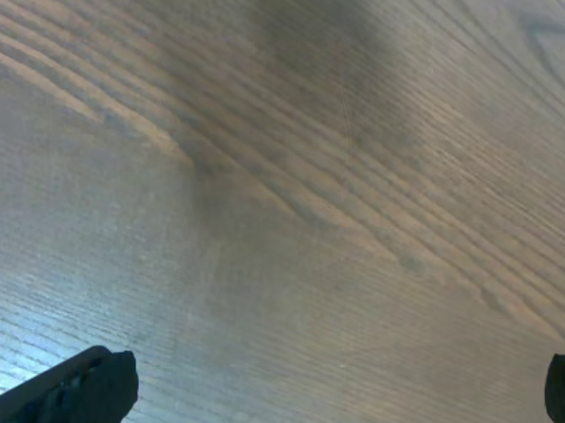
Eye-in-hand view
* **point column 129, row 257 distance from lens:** 30.1 centimeters
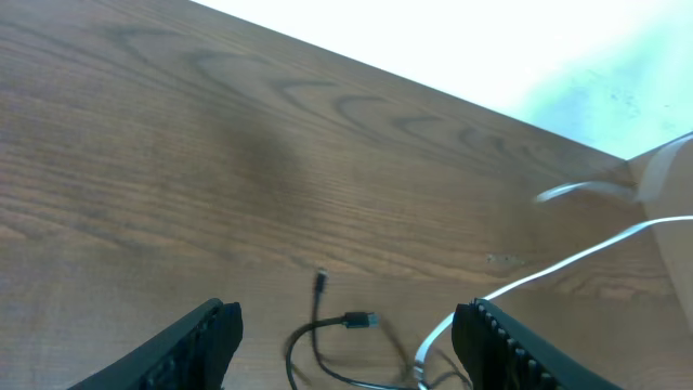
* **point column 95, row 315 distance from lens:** 30.7 centimeters
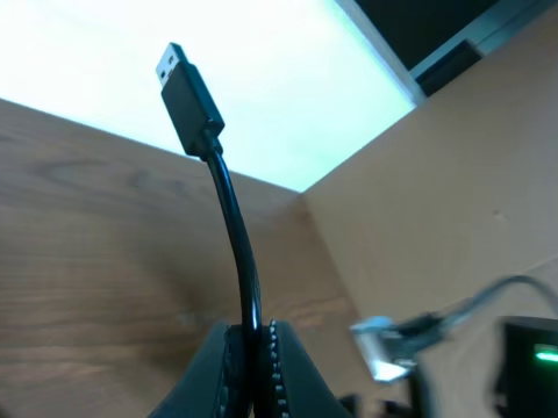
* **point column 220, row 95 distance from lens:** 60.5 centimeters
